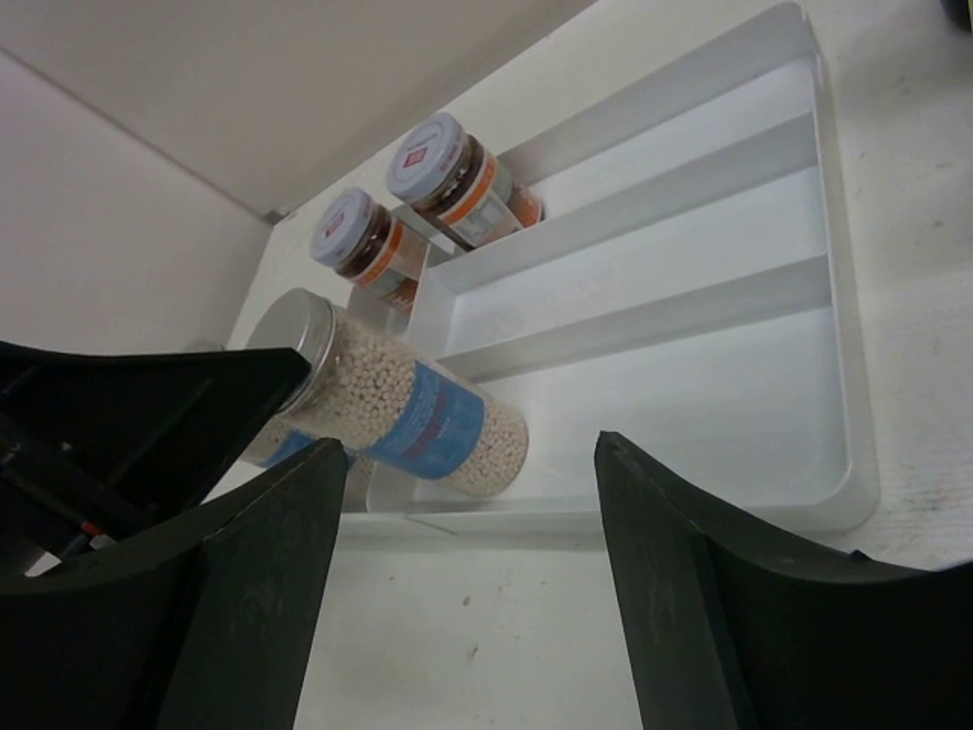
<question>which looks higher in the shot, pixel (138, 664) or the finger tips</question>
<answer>the finger tips</answer>
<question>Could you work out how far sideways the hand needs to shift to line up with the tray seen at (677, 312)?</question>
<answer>97mm to the right</answer>
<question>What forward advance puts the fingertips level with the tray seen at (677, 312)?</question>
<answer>roughly 127mm</answer>
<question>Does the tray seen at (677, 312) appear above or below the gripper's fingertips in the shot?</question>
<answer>above</answer>
